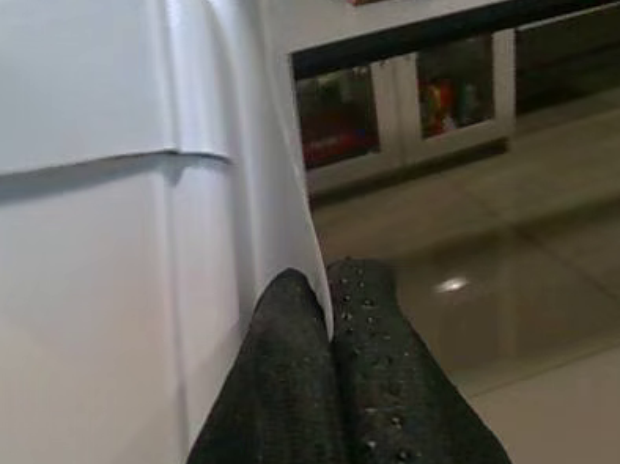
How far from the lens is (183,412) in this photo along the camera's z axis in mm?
89

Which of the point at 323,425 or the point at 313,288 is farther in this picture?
the point at 313,288

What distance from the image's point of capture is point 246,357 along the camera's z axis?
6.9 centimetres

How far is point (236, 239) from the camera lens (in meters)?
0.098

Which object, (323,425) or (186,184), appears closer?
(323,425)

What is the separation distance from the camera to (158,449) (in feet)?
0.287

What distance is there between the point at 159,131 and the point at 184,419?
4.2 cm

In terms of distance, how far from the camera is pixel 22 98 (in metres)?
0.097

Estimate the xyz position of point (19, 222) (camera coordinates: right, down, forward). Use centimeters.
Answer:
(-4.4, -0.1, 9.4)

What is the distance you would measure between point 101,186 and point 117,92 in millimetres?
15

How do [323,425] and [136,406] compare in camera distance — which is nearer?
[323,425]

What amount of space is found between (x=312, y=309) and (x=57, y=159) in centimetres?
4.7

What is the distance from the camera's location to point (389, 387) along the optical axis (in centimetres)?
6.4

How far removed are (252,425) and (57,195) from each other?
53mm

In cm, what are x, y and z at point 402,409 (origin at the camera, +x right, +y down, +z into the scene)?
(0.9, 1.7, 6.1)

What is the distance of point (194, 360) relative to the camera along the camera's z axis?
90 millimetres

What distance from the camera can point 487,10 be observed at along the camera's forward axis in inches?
23.69

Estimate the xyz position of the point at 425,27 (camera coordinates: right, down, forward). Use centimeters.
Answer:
(10.5, -18.6, 59.6)

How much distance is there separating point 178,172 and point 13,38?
0.035 meters

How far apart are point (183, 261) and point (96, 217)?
0.048 ft

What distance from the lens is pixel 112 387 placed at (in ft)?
0.294
